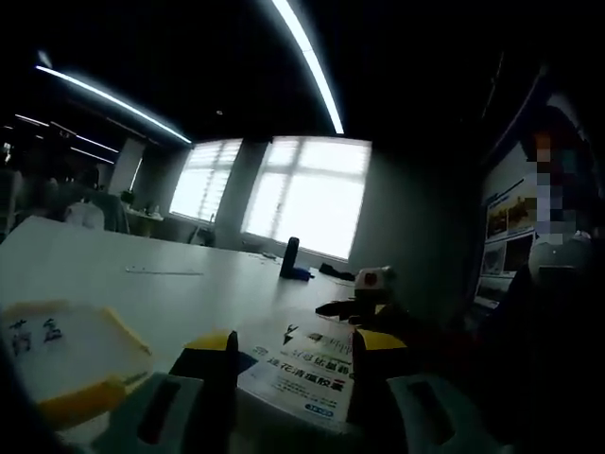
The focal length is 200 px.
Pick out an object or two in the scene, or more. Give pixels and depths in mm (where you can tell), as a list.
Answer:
- yellow-rimmed basket (90, 396)
- black bottle (291, 257): 1072 mm
- white medicine box (301, 371): 164 mm
- white table (161, 285): 393 mm

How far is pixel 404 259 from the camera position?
85.79 inches

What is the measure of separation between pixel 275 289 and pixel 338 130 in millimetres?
2326

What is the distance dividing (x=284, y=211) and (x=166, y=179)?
3407 mm

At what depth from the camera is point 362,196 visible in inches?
97.86

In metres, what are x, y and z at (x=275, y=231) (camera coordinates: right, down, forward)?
(-0.345, -0.130, 2.902)

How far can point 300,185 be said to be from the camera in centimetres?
285.2

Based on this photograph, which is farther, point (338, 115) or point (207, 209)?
point (207, 209)

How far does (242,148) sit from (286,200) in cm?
149.1

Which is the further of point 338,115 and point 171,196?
point 171,196

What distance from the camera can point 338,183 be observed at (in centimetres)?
264.2

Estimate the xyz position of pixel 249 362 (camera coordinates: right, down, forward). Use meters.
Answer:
(-0.047, 0.114, 0.158)

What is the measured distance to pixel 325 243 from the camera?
2.612m

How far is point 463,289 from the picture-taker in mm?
1744

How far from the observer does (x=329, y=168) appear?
2723mm

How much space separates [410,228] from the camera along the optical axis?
2.188 metres

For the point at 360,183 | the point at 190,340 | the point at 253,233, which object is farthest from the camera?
the point at 253,233

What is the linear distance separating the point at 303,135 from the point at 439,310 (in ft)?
10.497
